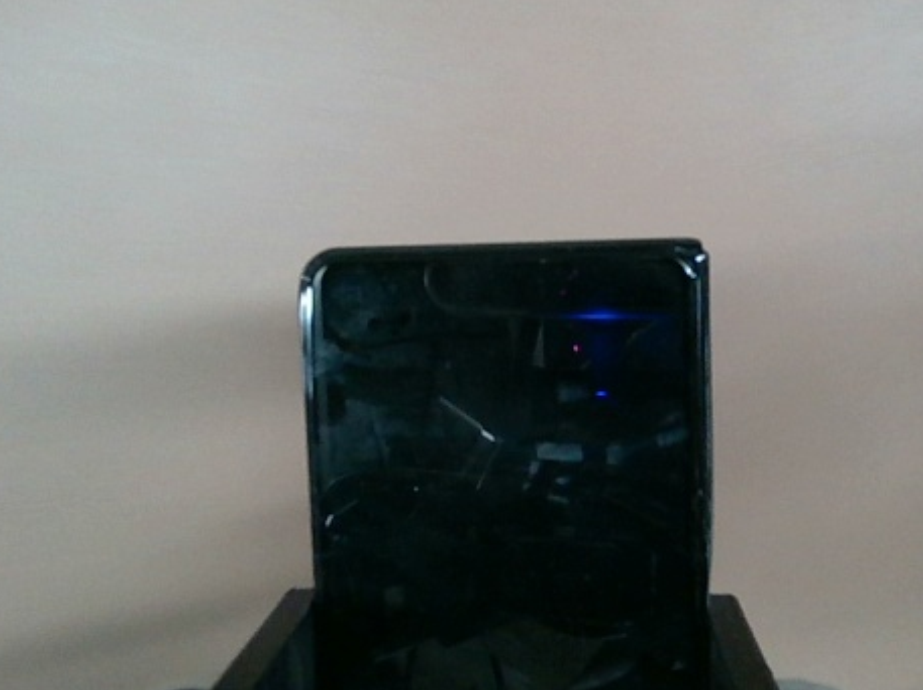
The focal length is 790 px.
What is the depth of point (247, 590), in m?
0.258
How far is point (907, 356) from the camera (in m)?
0.331
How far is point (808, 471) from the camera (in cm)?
32.4
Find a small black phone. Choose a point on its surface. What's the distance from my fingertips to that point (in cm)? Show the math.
Where the fingertips would meet: at (510, 623), depth ≈ 16.4 cm
Small black phone: at (509, 394), depth ≈ 13.1 cm
Forward = object depth − fingertip depth = 13.1 − 16.4 = -3.3 cm
Right of the fingertips ≈ 0.2 cm
Down from the fingertips ≈ -5.1 cm
Straight-line distance = √(forward² + right² + down²) = √((-3.3)² + 0.2² + (-5.1)²) = 6.1 cm
